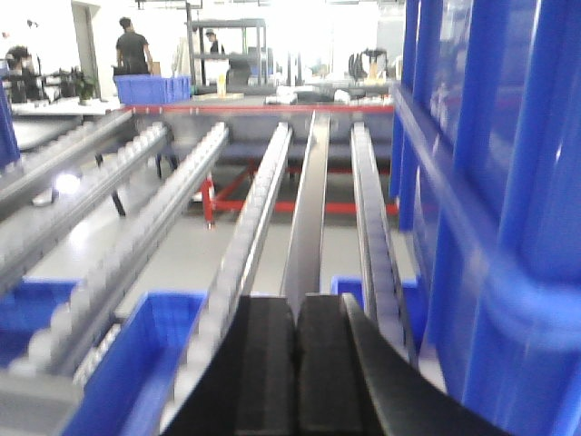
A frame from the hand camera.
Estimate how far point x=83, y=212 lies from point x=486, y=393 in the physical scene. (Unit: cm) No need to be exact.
The direct distance between point x=486, y=393 and point x=83, y=212 works out to 67 cm.
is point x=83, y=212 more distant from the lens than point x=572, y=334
Yes
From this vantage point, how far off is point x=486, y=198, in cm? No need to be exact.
Along the camera's viewing axis, point x=486, y=198 is 27 cm out.
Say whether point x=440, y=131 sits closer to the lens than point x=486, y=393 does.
No
